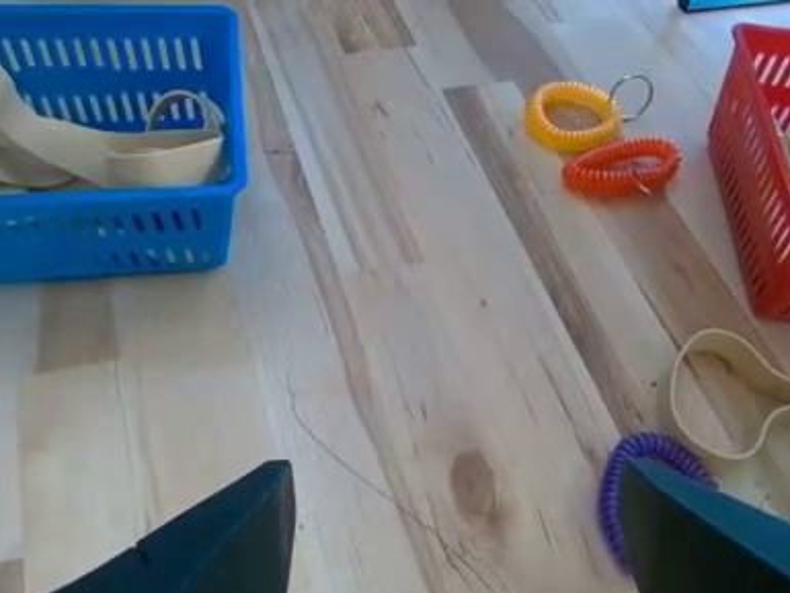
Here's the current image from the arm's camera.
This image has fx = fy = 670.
Q1. Looking at the image, is the yellow coil at (569, 142) situated on the gripper's left or right?
A1. Right!

Q2. Looking at the image, is the purple coil at (647, 444) situated on the gripper's left or right?
A2. Right!

Q3. Looking at the image, is the blue plastic basket at (95, 58) situated on the gripper's left or right?
A3. Left!

Q4. Looking at the image, is the orange coil at (602, 175) situated on the gripper's left or right?
A4. Right!

Q5. What forward advance puts the fingertips level with the yellow coil at (569, 142)? Answer in mm.
A5. About 269mm, forward only.

